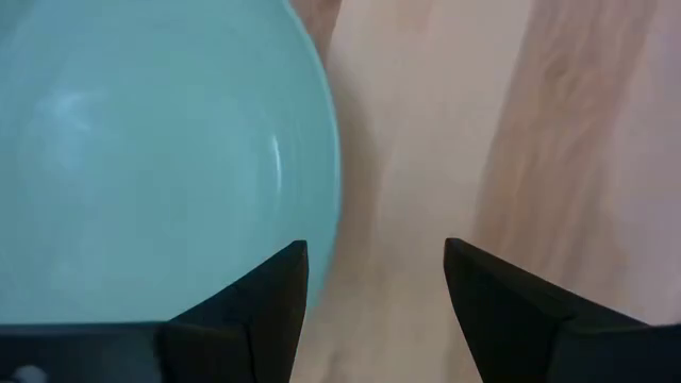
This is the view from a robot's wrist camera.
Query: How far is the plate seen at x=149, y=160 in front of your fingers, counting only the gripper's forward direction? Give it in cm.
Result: 8.5 centimeters
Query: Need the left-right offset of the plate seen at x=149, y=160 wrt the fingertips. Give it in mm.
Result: 116 millimeters left
